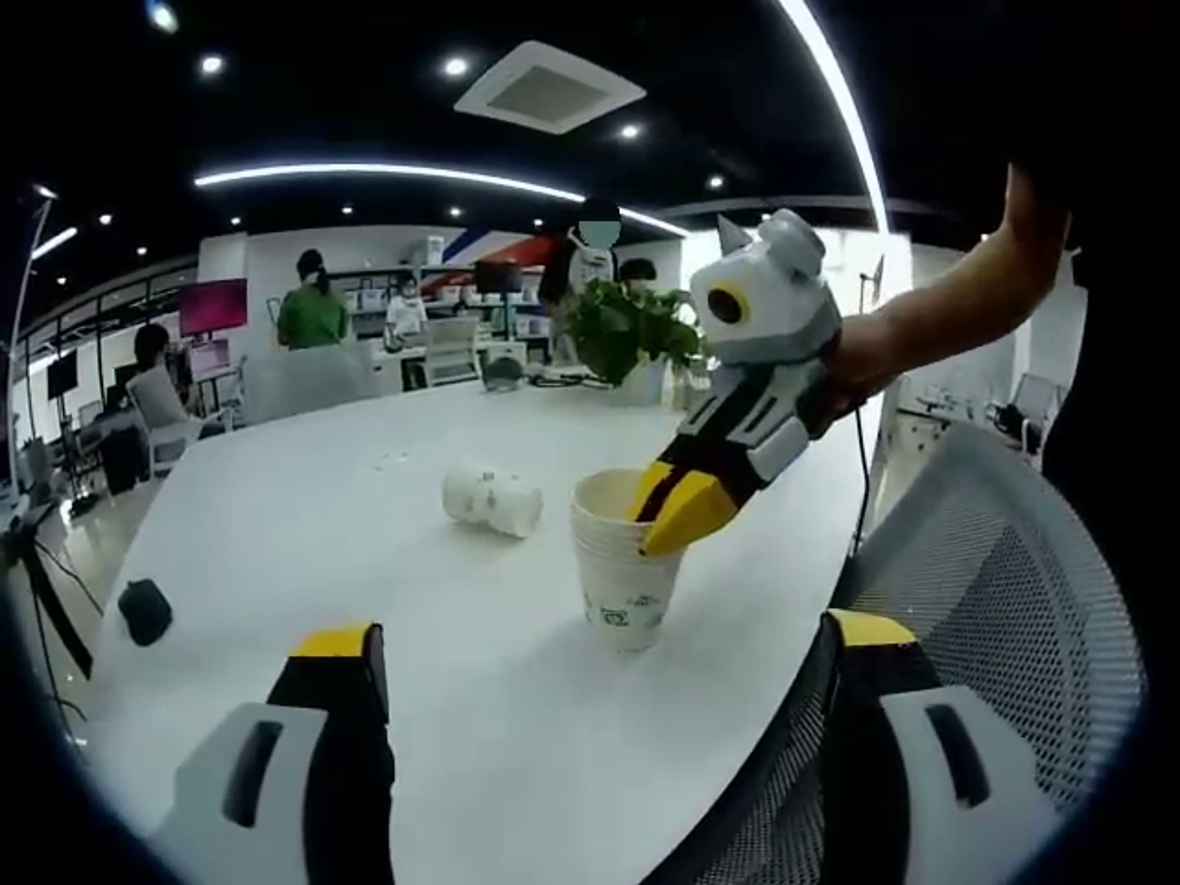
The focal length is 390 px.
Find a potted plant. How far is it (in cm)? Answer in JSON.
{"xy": [629, 332], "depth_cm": 84.2}
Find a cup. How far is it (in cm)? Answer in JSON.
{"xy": [629, 589], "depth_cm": 21.0}
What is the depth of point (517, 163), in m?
3.538
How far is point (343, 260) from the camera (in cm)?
404.1
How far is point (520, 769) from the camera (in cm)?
14.6
